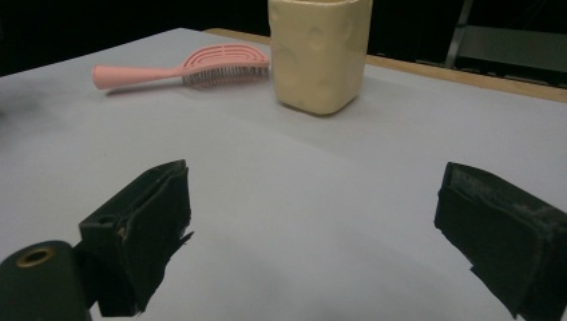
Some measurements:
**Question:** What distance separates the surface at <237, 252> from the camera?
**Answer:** 7.2 in

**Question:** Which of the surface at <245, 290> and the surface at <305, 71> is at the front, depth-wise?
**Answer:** The surface at <245, 290>

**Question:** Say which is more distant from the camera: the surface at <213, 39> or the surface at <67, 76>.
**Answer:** The surface at <213, 39>

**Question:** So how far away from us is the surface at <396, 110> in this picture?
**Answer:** 12.4 in

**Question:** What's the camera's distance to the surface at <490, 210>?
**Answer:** 2.7 in

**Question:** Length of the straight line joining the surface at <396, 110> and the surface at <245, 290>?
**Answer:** 9.6 in

